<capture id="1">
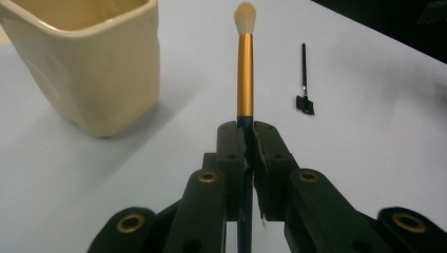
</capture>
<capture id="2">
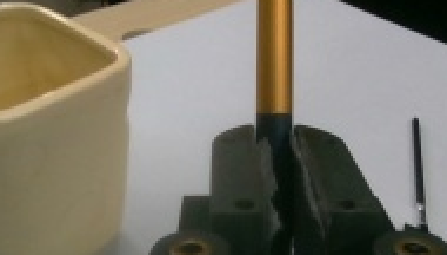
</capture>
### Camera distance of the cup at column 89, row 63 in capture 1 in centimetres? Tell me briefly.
Estimated at 14.2 centimetres.

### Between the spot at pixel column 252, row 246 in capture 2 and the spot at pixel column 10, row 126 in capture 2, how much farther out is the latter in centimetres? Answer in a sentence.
The spot at pixel column 10, row 126 in capture 2 is 10.1 centimetres farther back.

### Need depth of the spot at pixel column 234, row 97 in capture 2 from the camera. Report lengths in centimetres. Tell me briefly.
Roughly 41.9 centimetres.

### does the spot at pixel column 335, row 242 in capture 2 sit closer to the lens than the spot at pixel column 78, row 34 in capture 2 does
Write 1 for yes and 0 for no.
1

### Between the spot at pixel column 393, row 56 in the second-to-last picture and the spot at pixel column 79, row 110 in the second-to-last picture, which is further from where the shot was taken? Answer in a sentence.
It's the spot at pixel column 393, row 56 in the second-to-last picture.

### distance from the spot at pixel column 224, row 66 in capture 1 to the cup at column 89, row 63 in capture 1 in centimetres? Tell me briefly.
Around 19.4 centimetres, point to point.

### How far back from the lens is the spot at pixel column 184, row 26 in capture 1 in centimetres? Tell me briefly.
34.9 centimetres.

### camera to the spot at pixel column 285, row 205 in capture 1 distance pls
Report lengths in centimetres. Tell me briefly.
About 7.7 centimetres from the camera.

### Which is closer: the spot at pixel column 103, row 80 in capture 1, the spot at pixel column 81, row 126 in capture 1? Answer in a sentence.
The spot at pixel column 103, row 80 in capture 1 is closer.

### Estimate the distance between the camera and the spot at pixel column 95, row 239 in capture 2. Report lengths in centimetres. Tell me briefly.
Maybe 25.4 centimetres.

